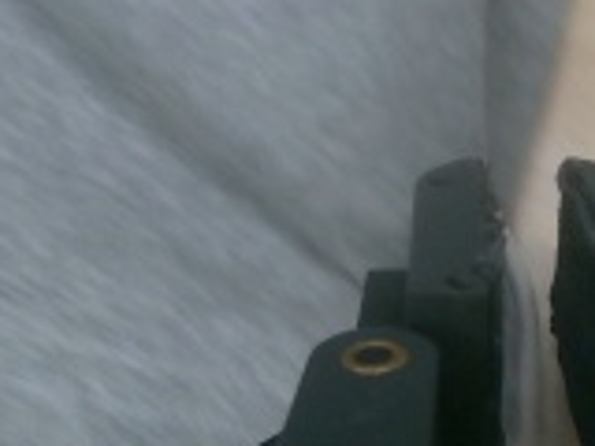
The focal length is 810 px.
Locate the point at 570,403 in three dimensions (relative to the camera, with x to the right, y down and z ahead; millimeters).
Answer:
(30, 20, 86)

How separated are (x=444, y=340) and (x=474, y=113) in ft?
0.155

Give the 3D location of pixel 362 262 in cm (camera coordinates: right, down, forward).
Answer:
(0.9, 0.5, 10.7)

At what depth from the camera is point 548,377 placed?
94mm

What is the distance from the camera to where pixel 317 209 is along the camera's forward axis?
112 millimetres

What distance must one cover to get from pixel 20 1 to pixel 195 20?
0.040m

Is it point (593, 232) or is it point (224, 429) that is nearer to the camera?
point (593, 232)

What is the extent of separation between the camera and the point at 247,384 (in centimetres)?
10.4

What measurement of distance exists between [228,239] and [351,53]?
0.037 metres

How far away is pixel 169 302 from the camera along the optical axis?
114mm

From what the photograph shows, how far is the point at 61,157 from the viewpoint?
0.136 m

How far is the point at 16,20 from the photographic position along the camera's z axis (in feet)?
0.511

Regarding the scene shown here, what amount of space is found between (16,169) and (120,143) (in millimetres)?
17

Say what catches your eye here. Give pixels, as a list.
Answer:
- fabric [507,284]

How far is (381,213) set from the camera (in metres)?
0.109

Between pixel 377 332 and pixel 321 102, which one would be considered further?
pixel 321 102

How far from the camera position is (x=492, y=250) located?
3.06 inches
